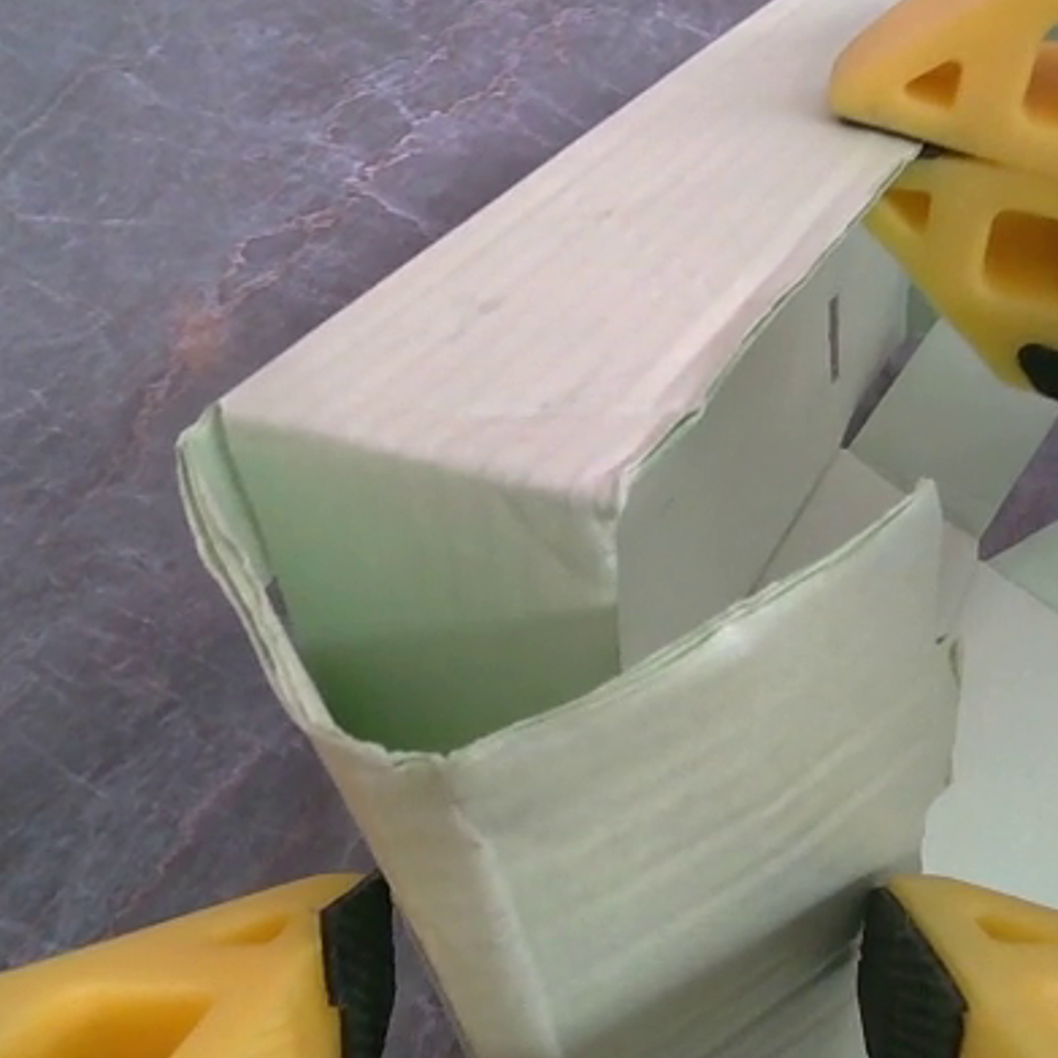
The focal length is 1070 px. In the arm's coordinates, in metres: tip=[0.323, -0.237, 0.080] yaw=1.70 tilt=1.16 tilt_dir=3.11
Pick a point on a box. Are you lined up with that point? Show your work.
Box: pixel (512, 453)
Where the gripper would land if lowered straight down: (630, 924)
Offset right in the picture ≈ -0.021 m
Offset up in the picture ≈ 0.019 m
Picture right, in the arm's axes = (cos(yaw), sin(yaw)) = (cos(1.70), sin(1.70)) = (-0.129, 0.992)
Picture up, in the arm's axes = (-sin(yaw), cos(yaw)) = (-0.992, -0.129)
Move = offset right · picture right + offset up · picture up = -0.021 · (-0.129, 0.992) + 0.019 · (-0.992, -0.129) = (-0.016, -0.023) m
Target = tip + move = (0.323, -0.237) + (-0.016, -0.023) = (0.307, -0.260) m
Distance to move = √((-0.016)² + (-0.023)²) = 0.028 m
Lined up (within 0.02 m)? 0.028 ≥ 0.02, so no
